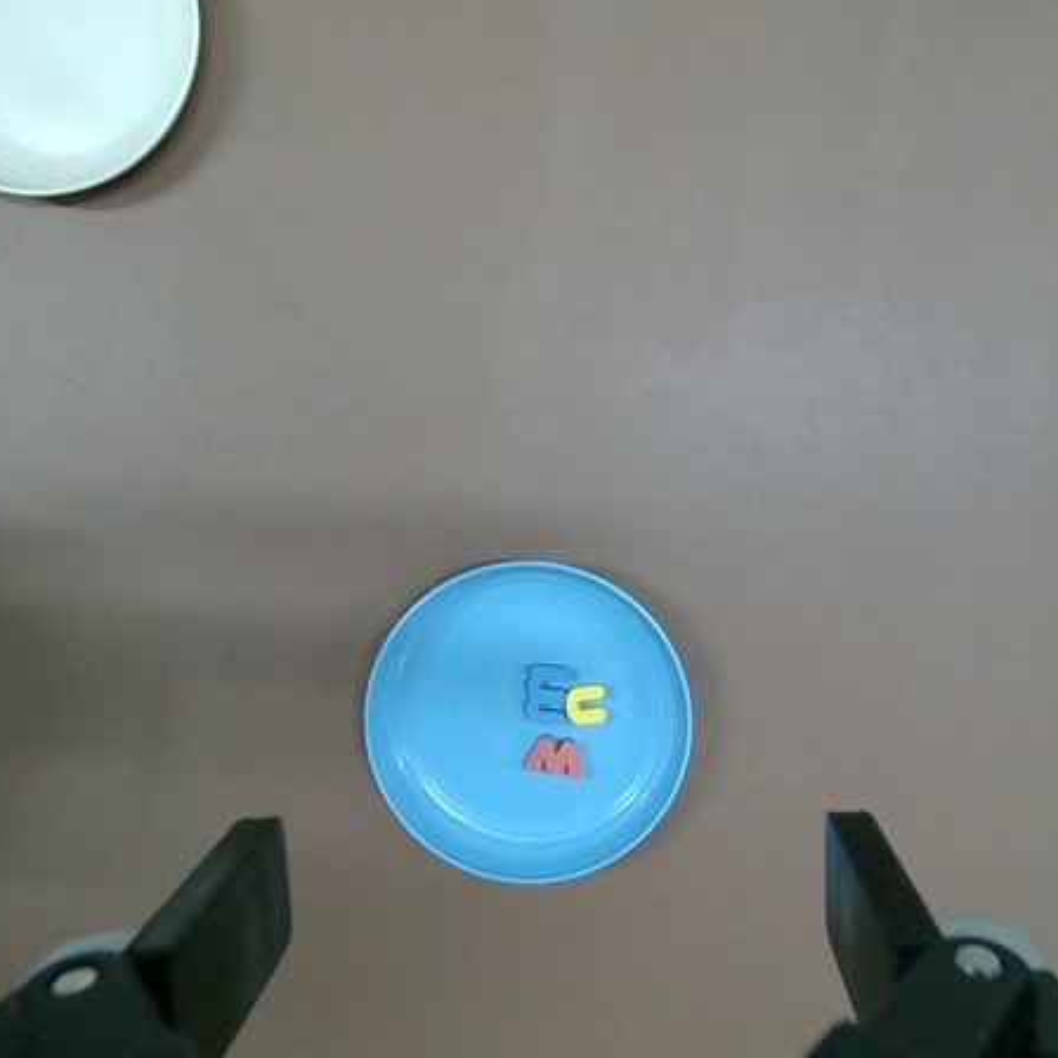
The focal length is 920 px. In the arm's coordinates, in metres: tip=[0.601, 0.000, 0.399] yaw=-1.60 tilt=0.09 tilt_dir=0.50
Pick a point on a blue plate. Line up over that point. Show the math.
Blue plate: pixel (527, 716)
Where the gripper would land: (626, 566)
Error right in the image ≈ -0.061 m
Error up in the image ≈ -0.092 m
Image right, in the arm's axes = (cos(yaw), sin(yaw)) = (cos(-1.60), sin(-1.60)) = (-0.029, -1.000)
Image up, in the arm's axes = (-sin(yaw), cos(yaw)) = (1.000, -0.029)
Move = error right × image right + error up × image up = -0.061 × (-0.029, -1.000) + (-0.092) × (1.000, -0.029) = (-0.090, 0.064) m
Target = tip + move = (0.601, 0.000) + (-0.090, 0.064) = (0.511, 0.064) m
Distance to move = √((-0.090)² + 0.064²) = 0.110 m
Lined up to begin with (within 0.02 m)? 0.110 ≥ 0.02, so no
